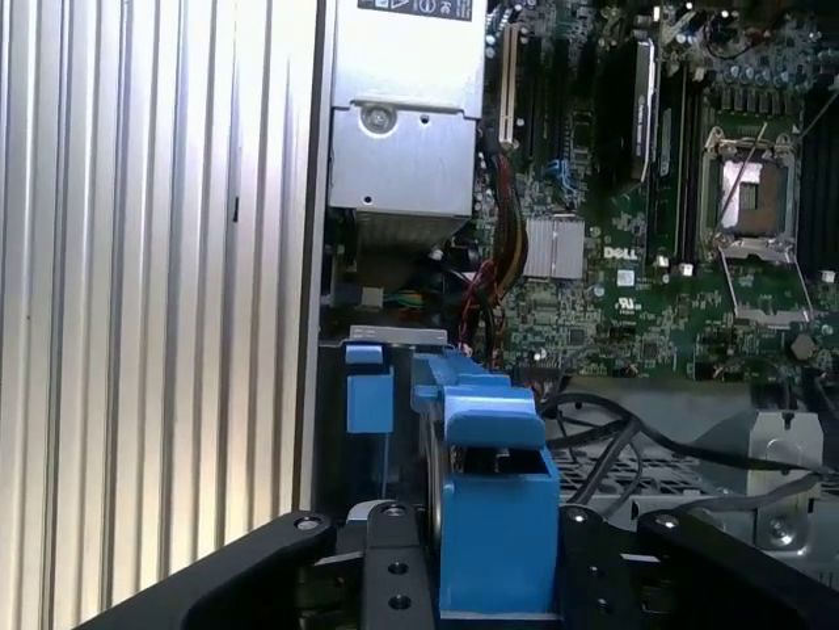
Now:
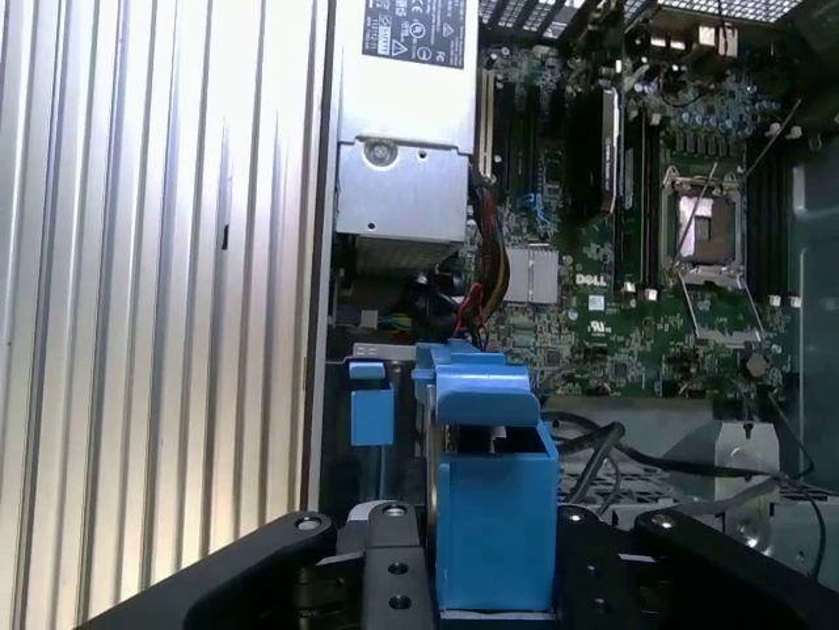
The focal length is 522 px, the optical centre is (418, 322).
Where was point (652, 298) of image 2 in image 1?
[687, 273]
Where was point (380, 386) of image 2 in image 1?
[379, 371]
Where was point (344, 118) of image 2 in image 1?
[338, 81]
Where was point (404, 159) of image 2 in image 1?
[404, 125]
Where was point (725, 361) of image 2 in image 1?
[768, 342]
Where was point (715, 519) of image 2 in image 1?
[745, 514]
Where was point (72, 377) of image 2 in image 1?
[87, 350]
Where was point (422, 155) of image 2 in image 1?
[425, 120]
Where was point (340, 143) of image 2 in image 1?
[333, 108]
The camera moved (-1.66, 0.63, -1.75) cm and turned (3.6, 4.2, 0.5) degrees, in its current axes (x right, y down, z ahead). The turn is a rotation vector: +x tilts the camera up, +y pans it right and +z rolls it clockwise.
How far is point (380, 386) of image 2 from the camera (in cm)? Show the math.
Same point in image 1: (379, 371)
Lens distortion: small
With the camera's turn undone = (379, 371) rotated by (-3.6, -4.2, -0.5) degrees = (340, 405)
Disparity in x = 340 − 380 = -40 px
Pixels from centre = 340 − 418 = -78 px
Depth = (focal length × move right − pixels from centre × move ahead) / disparity = (522 × (-1.66) − (-78) × (-1.75)) / (-40) = (-866.52 − 136.5) / (-40) = -1003.02 / (-40) = 25.1 cm
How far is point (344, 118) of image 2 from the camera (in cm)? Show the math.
Same point in image 1: (338, 81)
Lens distortion: small
With the camera's turn undone = (338, 81) rotated by (-3.6, -4.2, -0.5) degrees = (299, 118)
Disparity in x = 299 − 344 = -45 px
Pixels from centre = 299 − 418 = -119 px
Depth = (focal length × move right − pixels from centre × move ahead) / disparity = (522 × (-1.66) − (-119) × (-1.75)) / (-45) = (-866.52 − 208.25) / (-45) = -1074.77 / (-45) = 23.9 cm
